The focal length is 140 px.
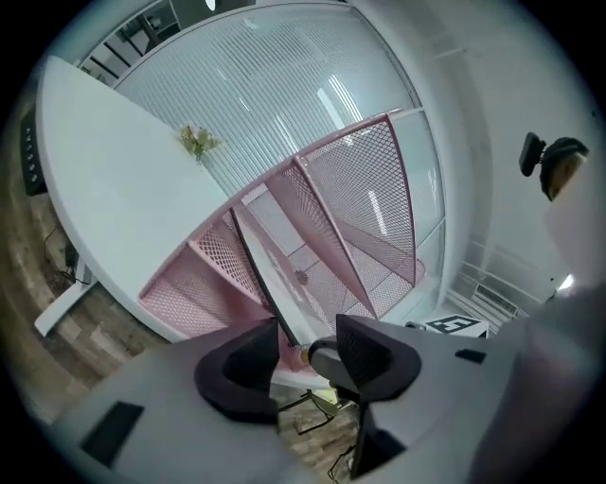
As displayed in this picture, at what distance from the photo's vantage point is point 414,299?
1446 millimetres

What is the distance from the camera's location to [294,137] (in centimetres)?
58.3

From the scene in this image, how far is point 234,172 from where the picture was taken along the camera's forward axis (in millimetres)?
560

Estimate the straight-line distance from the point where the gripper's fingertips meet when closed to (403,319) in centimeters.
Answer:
216.7

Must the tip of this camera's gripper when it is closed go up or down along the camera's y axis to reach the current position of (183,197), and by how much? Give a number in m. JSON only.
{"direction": "up", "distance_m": 0.160}

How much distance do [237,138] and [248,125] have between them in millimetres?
80

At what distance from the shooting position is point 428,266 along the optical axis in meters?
1.302

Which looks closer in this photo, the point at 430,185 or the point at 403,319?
the point at 430,185

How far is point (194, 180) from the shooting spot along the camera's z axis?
350 millimetres

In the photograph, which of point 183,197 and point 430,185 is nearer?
point 183,197

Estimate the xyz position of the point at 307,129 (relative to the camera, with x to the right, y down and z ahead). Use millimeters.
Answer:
(11, -555, 585)

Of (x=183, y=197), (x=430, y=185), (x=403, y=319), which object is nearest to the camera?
(x=183, y=197)

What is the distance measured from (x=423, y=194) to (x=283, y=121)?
46.07 inches

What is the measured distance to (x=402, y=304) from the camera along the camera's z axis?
1.391 metres

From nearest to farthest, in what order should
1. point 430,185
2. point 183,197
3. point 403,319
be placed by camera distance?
point 183,197 → point 430,185 → point 403,319

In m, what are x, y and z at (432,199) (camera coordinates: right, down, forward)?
(1.144, -0.398, 1.004)

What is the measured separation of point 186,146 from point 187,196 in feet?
0.965

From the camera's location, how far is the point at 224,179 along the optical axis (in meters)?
0.557

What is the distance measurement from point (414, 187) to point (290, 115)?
993 millimetres

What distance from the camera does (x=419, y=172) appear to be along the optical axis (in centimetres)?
87.2

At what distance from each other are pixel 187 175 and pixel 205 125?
0.358 m

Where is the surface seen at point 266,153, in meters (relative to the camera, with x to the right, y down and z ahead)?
(-0.174, -0.412, 0.575)

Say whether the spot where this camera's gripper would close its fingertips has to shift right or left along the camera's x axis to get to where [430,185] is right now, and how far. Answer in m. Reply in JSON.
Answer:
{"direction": "right", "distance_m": 1.071}

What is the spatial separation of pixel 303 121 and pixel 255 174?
1.157 feet

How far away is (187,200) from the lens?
0.268 metres
